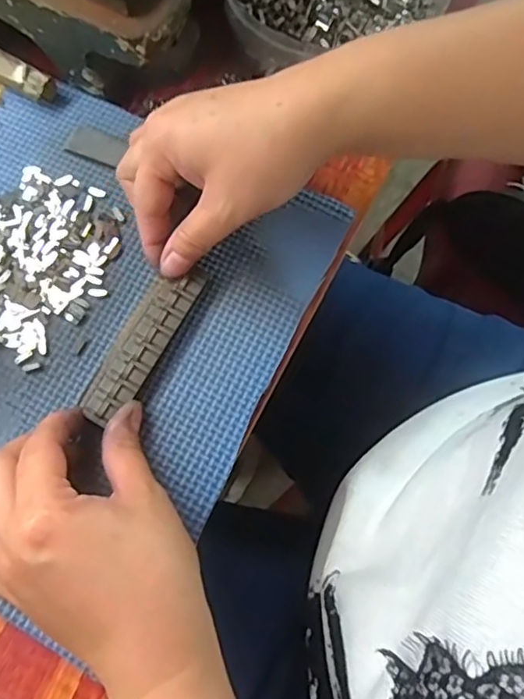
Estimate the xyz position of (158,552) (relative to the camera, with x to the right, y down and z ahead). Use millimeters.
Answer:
(-43, 82, 247)

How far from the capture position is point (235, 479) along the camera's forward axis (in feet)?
3.400

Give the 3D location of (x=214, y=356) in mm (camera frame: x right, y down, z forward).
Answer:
(-26, 4, 327)

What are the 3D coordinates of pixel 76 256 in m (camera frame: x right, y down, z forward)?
(-0.106, -0.053, 0.335)

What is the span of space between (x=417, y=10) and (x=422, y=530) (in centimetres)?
30.5

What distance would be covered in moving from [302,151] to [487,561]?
17.7 centimetres

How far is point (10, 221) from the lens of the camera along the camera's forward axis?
33.4 centimetres

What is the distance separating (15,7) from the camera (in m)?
0.324

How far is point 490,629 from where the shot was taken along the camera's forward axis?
20.7cm

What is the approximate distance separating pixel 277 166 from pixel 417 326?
0.771ft

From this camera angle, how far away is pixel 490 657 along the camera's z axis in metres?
0.195

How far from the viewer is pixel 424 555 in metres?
0.310

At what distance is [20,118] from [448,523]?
1.098 ft

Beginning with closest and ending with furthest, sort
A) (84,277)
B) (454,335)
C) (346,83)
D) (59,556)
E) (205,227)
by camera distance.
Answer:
(59,556), (346,83), (205,227), (84,277), (454,335)

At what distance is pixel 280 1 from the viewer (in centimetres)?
37.3

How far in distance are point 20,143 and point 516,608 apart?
1.128ft

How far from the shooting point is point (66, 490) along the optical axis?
9.82 inches

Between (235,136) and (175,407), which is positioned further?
(175,407)

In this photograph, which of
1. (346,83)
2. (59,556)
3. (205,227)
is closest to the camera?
(59,556)

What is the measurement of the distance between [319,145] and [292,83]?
0.093ft

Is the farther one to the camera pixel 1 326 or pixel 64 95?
pixel 64 95

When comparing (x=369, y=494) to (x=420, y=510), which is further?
(x=369, y=494)

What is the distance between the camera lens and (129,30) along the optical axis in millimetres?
307
